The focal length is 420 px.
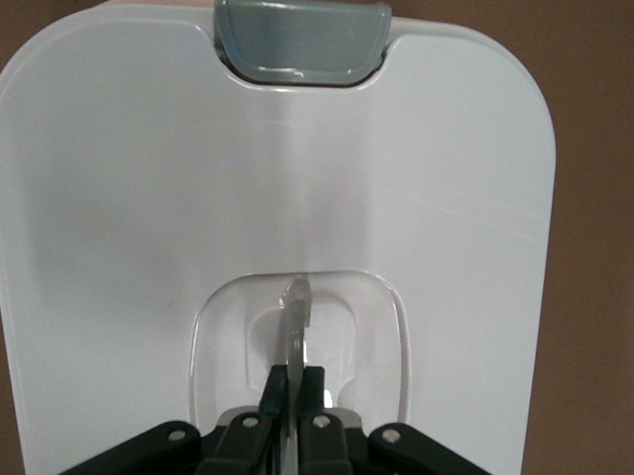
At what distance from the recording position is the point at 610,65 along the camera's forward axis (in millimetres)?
343

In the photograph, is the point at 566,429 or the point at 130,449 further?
the point at 566,429

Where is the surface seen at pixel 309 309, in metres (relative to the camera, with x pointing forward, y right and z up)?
(0.180, -0.003, -0.031)

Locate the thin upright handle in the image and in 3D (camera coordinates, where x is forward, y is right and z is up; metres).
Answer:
[294, 307], at (0.173, -0.009, -0.029)

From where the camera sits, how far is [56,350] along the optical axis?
0.568 feet

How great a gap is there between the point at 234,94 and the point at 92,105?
0.169 ft

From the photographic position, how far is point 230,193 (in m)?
0.171

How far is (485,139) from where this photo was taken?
182 millimetres

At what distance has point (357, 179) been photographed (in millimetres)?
177

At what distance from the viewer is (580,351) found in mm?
387

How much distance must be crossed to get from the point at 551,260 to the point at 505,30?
7.69 inches

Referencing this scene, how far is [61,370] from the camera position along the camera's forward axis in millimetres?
175

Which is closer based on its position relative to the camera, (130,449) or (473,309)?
(130,449)

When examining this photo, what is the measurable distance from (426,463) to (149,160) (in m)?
0.139

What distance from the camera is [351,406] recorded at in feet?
0.640

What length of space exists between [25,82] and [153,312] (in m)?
0.096

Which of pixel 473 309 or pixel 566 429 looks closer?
pixel 473 309

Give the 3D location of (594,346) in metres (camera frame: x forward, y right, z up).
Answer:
(0.388, 0.263, -0.104)
